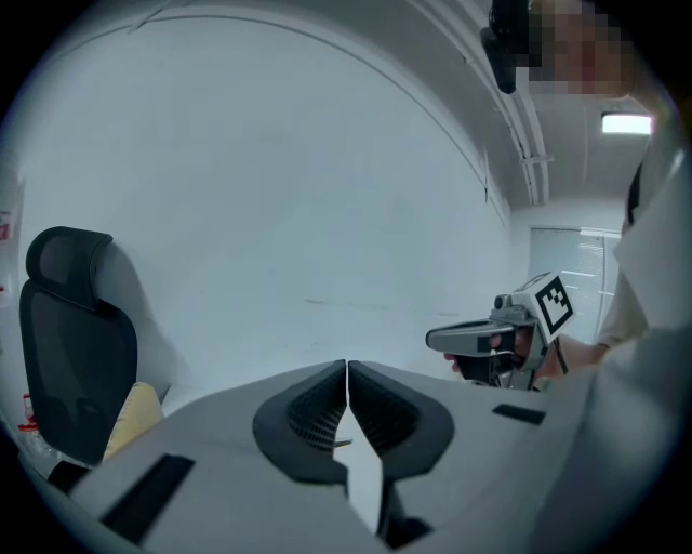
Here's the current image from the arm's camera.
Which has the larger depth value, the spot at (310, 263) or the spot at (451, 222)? The spot at (451, 222).
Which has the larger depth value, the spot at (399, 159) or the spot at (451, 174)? The spot at (451, 174).
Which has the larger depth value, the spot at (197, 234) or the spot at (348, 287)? The spot at (348, 287).
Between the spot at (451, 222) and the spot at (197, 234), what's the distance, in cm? About 107.2cm.
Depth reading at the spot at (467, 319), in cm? About 100.1cm.
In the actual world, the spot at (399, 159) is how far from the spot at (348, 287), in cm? About 55.1cm.
